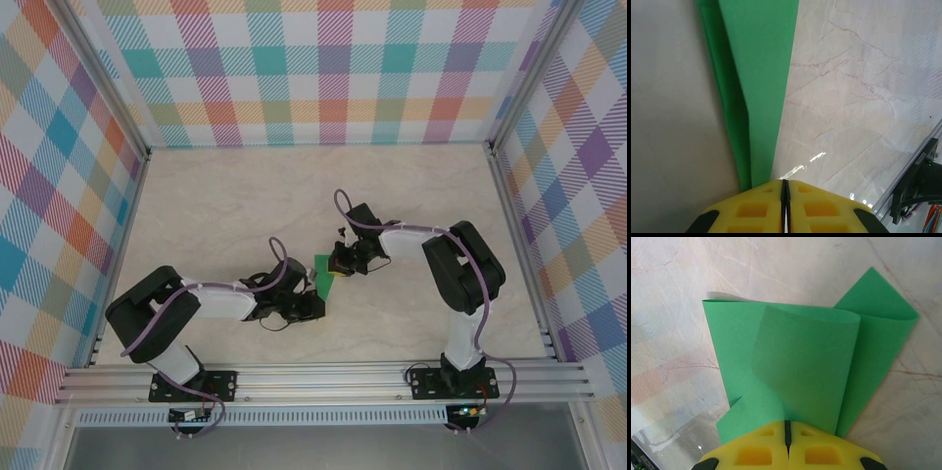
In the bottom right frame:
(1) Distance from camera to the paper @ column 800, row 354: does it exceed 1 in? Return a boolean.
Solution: True
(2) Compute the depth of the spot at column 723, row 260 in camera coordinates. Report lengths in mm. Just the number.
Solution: 78
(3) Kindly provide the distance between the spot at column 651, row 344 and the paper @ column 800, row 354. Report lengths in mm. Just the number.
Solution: 130
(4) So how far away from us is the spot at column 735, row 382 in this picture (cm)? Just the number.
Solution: 10.5
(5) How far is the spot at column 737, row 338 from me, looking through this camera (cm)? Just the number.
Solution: 9.0
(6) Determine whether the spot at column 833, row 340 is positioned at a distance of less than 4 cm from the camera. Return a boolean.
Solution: False
